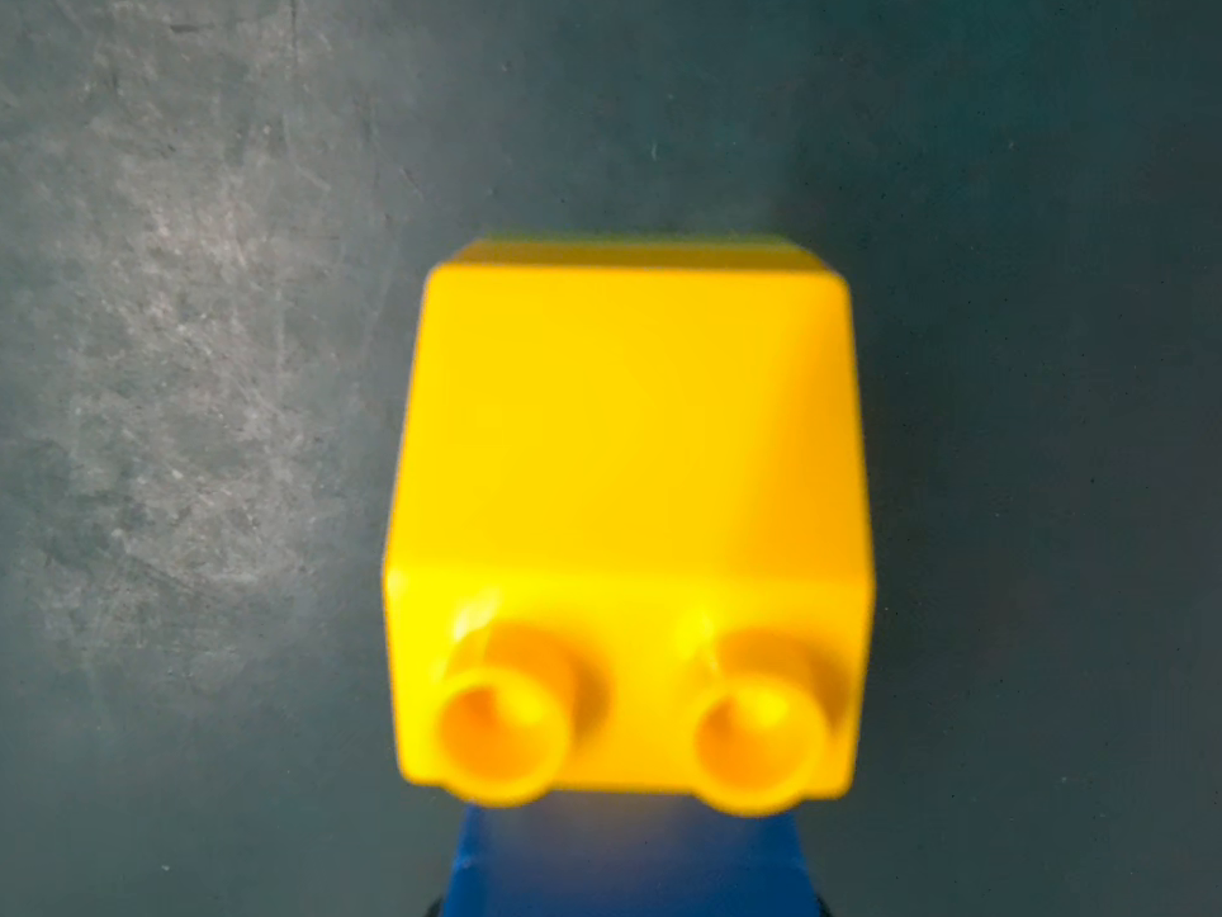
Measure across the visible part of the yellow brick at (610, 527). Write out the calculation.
Real size ≈ 4.2 cm
Endpoints: (391, 527), (867, 527)
Apparent size = 867 − 391 = 476 px
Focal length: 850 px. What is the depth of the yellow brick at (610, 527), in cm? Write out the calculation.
Depth = focal length × real size / apparent size = 850 × 4.2 / 476 = 7.5 cm
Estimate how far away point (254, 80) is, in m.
0.15
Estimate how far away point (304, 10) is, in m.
0.15
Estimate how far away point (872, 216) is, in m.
0.16
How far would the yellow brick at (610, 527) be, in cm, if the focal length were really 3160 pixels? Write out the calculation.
Depth = focal length × real size / apparent size = 3160 × 4.2 / 476 = 27.9 cm
